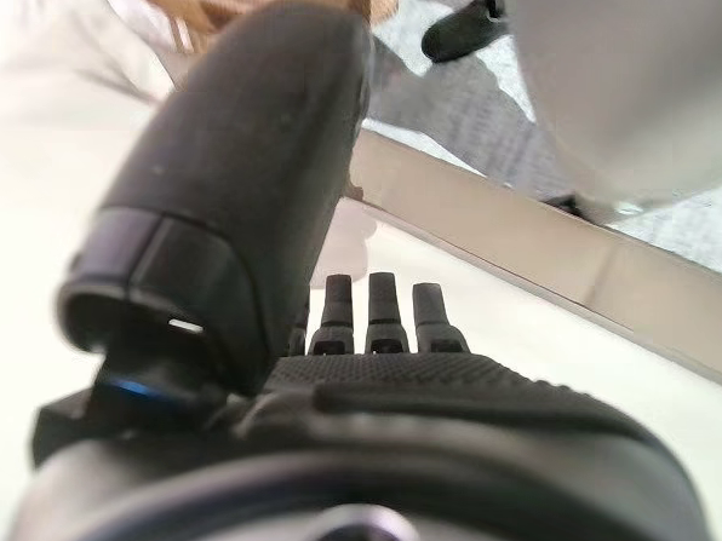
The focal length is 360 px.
Question: Relative to pixel (124, 134), how far back does pixel (482, 57) sit?
Answer: Around 314 mm, I think.

Question: Find how much deeper pixel (490, 22) is than pixel (659, 413) in this image.
Answer: 356 mm, approximately.

Question: What distance separates pixel (103, 137) from the camera?
Answer: Close to 327 mm.

Question: need distance pixel (659, 413) to pixel (124, 134)
Answer: 469 mm or so.

Question: How far away from the viewer does pixel (16, 27) sit?
Answer: 437 mm or so.

Question: distance from camera to pixel (29, 102)?
Answer: About 344 mm.

Question: Please give distance of pixel (29, 102) from pixel (482, 57).
Answer: 654 mm

Question: Kindly provide the distance between pixel (103, 137) and pixel (490, 22).
Answer: 581 mm

